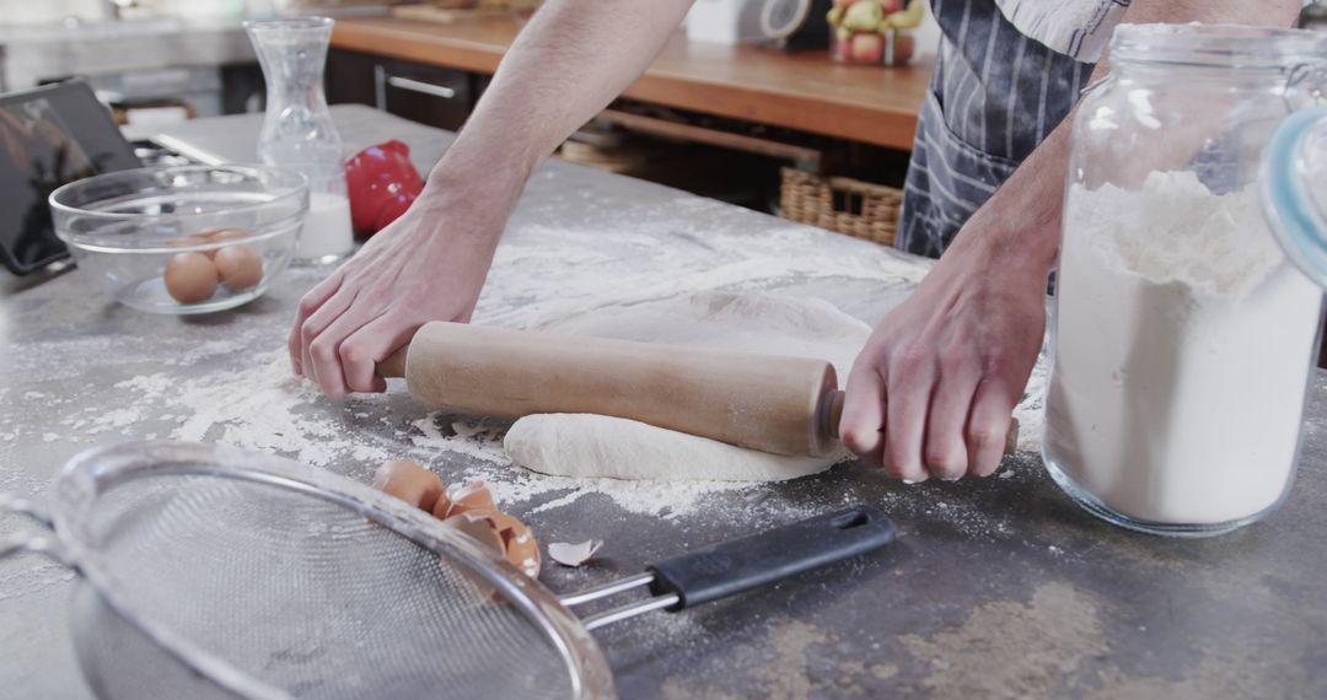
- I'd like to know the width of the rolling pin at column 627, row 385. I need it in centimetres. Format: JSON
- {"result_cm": 4.9}
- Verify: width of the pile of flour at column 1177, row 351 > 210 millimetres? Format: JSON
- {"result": false}
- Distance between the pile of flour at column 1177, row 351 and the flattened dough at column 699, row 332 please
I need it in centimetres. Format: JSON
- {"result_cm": 38.8}
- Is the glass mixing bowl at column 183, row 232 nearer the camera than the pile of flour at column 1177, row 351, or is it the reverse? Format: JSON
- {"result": "pile of flour"}
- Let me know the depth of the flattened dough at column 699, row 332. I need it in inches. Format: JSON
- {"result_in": 49.1}
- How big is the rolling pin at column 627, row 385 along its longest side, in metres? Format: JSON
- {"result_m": 0.415}
